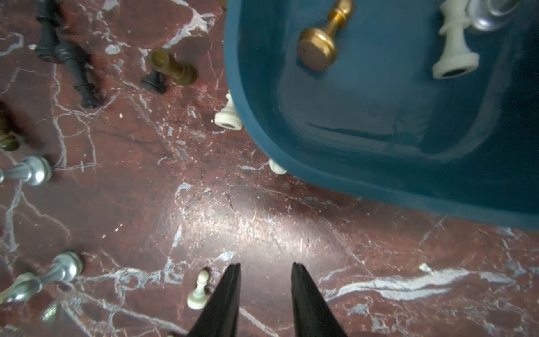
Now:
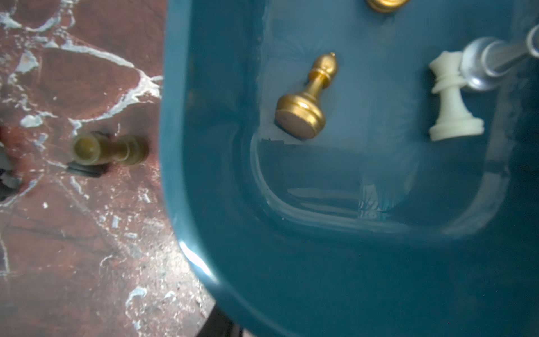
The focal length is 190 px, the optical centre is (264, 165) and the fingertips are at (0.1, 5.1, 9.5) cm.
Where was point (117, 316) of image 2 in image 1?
[169, 203]
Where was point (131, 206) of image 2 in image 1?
[182, 120]
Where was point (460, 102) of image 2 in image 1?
[461, 39]
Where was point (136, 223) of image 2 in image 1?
[185, 133]
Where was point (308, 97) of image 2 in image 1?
[326, 31]
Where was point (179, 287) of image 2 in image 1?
[214, 185]
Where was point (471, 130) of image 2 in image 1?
[467, 63]
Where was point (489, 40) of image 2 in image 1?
out of view
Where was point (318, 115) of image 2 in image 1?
[332, 48]
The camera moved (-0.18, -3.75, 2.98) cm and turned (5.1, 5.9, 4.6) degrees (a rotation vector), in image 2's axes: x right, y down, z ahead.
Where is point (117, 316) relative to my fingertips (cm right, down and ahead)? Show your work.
Match in image 1: (169, 203)
Lens distortion: small
With the camera's turn undone = (169, 203) rotated by (-5.1, -5.9, -4.6) degrees = (145, 233)
Disparity in y = 233 − 316 = -83 px
Pixels from centre = 233 − 165 = 68 px
Depth = (focal length × move down − pixels from centre × move ahead) ÷ disparity = (190 × (-3.75) − 68 × 2.98) ÷ (-83) = (-712.5 − 202.64) ÷ (-83) = -915.14 ÷ (-83) = 11.0 cm
Right of the camera ≈ -8.5 cm
Down from the camera ≈ 8.2 cm
From the fingertips = (right, down, depth) − fingertips = (-8.5, 8.2, 11.0) − (0.1, 5.1, 9.5) = (-8.6, 3.1, 1.5) cm
Between the fingers? no
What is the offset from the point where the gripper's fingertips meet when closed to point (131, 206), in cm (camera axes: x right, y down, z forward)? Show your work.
Match in image 1: (182, 120)
Lens distortion: small, but non-square pixels can throw off triangulation
Estimated depth ≈ 11.4 cm
Right of the camera ≈ -8.0 cm
Down from the camera ≈ 2.3 cm
From the fingertips = (right, down, depth) − fingertips = (-8.0, 2.3, 11.4) − (0.1, 5.1, 9.5) = (-8.1, -2.8, 1.9) cm
Between the fingers? no
